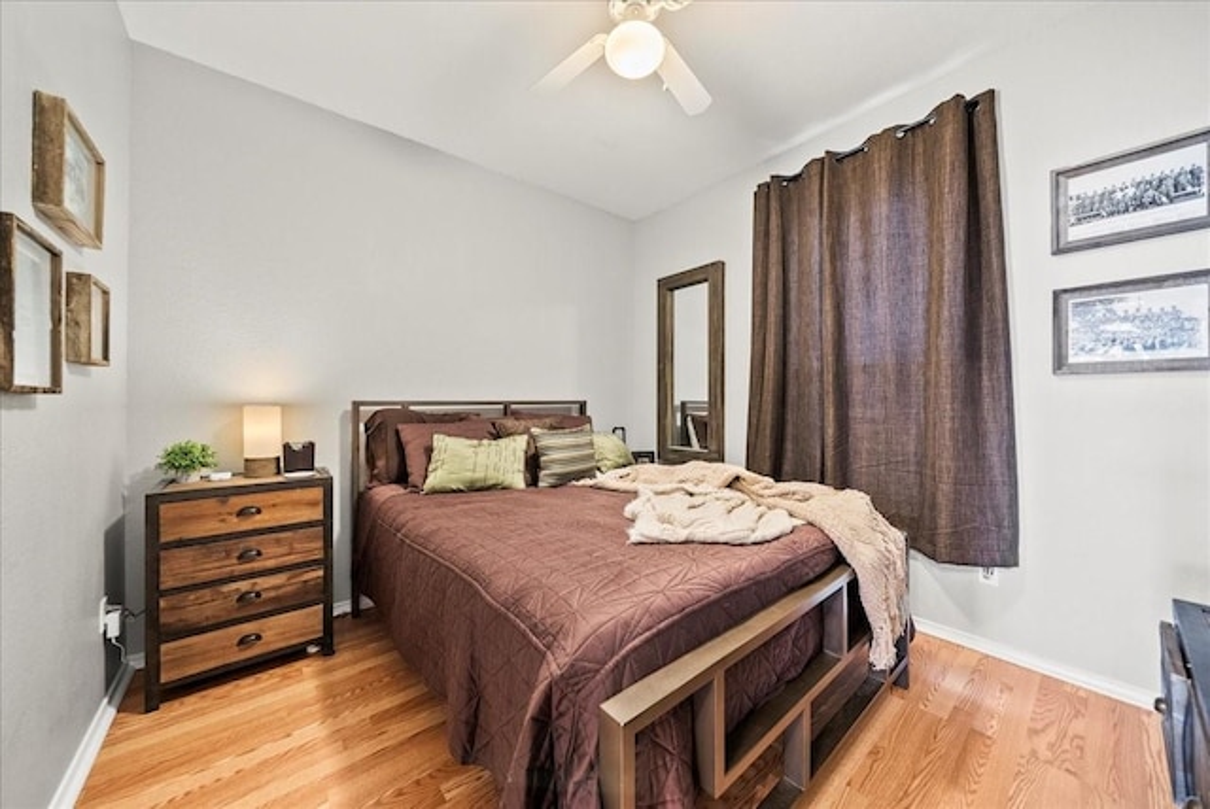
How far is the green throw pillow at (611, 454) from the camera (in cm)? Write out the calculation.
Edge pixels: (594, 457), (633, 457)
Real size ≈ 24.8 cm
Size in the image = 633 - 594 = 39 px
Focal length ≈ 470 px
Depth = focal length * real size / size in the image = 470 * 24.8 / 39 = 298.9 cm
